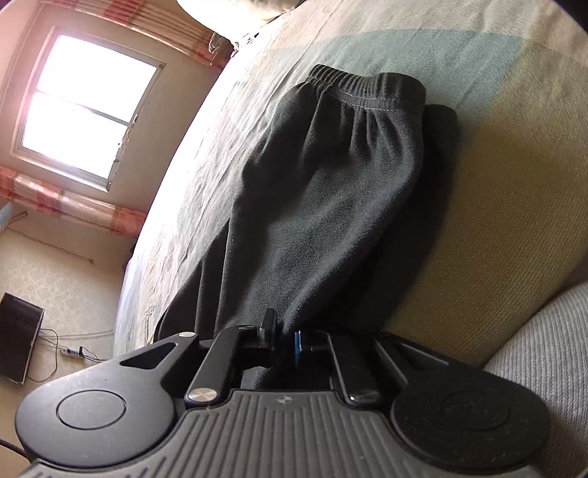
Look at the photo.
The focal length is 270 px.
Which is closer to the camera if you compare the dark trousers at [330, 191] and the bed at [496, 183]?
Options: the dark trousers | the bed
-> the bed
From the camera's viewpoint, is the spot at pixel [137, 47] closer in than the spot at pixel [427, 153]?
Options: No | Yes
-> No
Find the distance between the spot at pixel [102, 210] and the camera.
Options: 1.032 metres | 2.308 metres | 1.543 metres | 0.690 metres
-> 2.308 metres
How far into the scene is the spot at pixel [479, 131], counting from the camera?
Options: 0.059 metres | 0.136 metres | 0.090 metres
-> 0.090 metres
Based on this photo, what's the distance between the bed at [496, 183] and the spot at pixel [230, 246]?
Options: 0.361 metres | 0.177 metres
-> 0.177 metres
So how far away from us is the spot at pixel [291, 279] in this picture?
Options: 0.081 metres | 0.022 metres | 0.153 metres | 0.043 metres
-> 0.153 metres
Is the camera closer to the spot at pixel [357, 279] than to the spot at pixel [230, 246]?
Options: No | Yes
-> Yes
